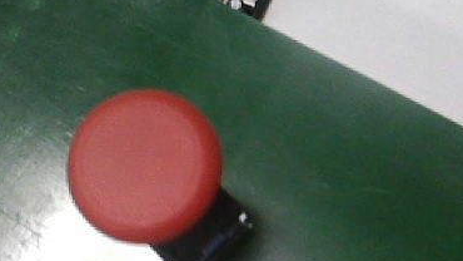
Q: To slide the red button at <144, 154> away from the centre of the photo, which side of it should you push on, right or left?
A: right
Q: In a per-half count of items, which half's total, right or left, does the red button at <144, 154> not add to?
A: right
